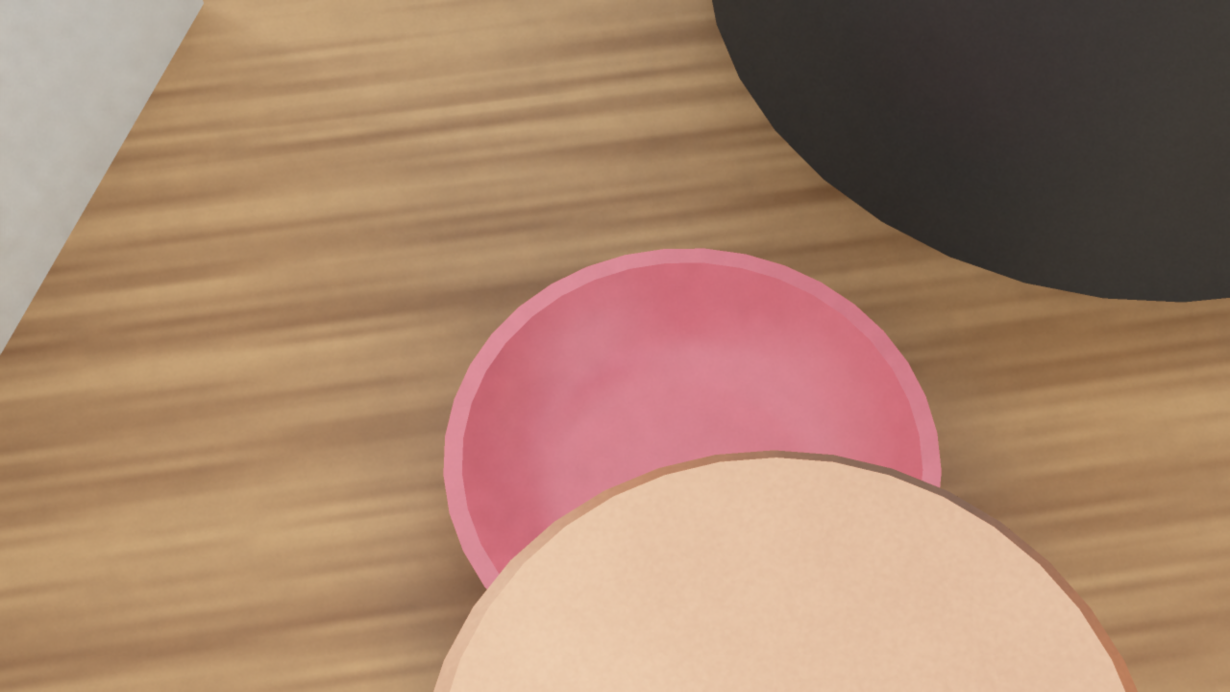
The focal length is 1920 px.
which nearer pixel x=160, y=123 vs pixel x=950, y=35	pixel x=950, y=35
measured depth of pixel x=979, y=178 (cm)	33.1
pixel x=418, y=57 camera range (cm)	37.8
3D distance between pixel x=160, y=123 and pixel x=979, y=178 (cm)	15.6
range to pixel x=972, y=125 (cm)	32.0
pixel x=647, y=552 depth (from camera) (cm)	20.6
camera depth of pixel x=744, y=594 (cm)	20.4
